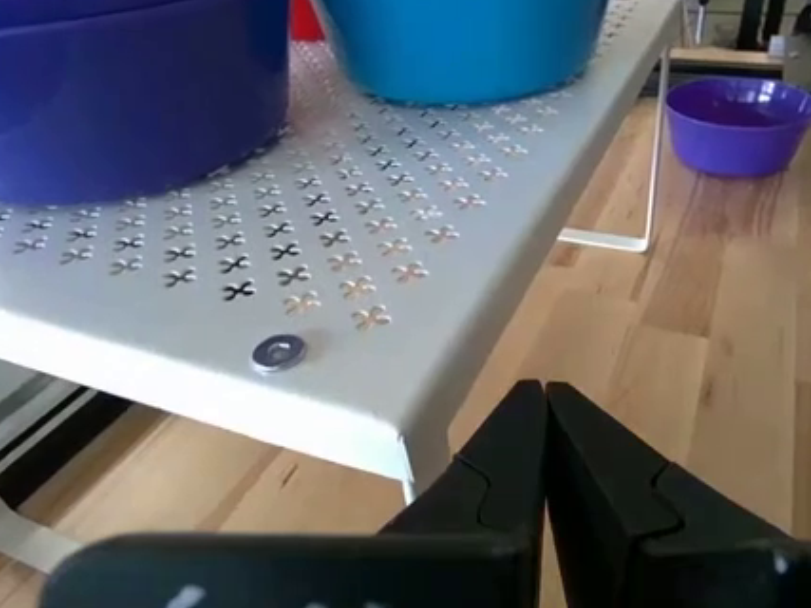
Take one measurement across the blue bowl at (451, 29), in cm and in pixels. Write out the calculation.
True size ≈ 9.2 cm
Opposite edges: (329, 32), (597, 32)
Apparent size = 597 − 329 = 268 px
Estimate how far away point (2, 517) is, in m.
0.27
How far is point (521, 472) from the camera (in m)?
0.07
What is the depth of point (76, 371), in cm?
13.0
